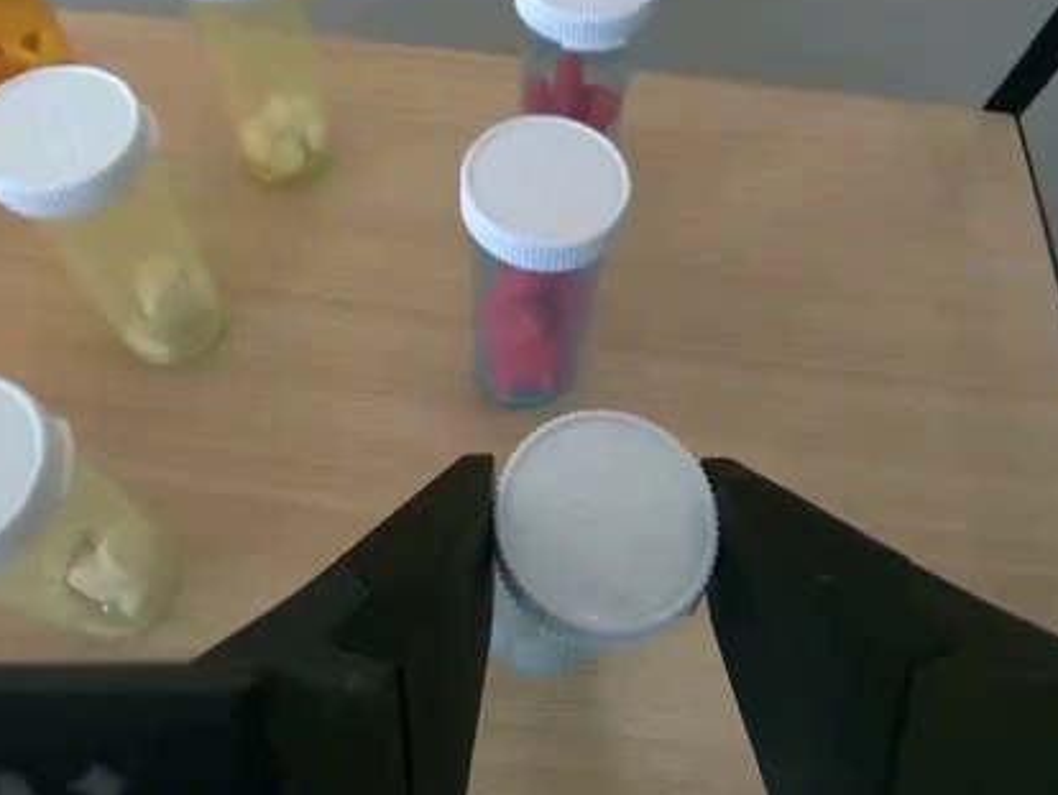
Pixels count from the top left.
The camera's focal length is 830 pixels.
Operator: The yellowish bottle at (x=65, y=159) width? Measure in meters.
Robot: Around 0.024 meters, I'd say.
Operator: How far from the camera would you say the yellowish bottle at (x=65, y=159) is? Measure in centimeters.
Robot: Somewhere near 12.4 centimeters.
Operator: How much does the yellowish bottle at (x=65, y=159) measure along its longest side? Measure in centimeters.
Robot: That's around 6.2 centimeters.
